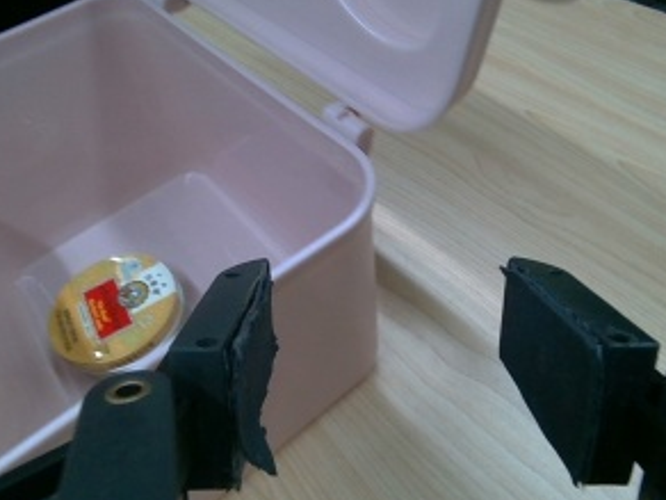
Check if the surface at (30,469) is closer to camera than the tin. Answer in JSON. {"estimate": true}
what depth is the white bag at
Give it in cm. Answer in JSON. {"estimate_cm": null}
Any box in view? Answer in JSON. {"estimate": true}
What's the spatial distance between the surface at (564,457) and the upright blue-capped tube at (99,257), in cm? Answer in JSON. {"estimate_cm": null}
